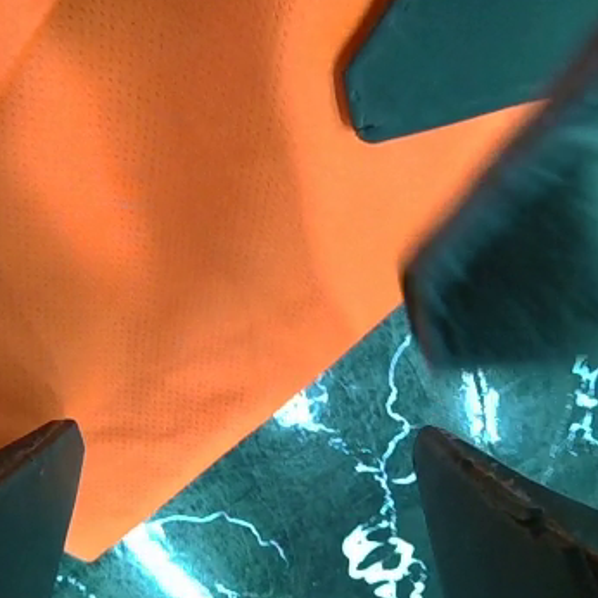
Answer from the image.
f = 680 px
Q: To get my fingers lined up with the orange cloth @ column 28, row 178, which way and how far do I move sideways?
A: From here, 3.8 centimetres left.
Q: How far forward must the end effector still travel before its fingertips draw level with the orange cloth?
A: It's 1.8 centimetres.
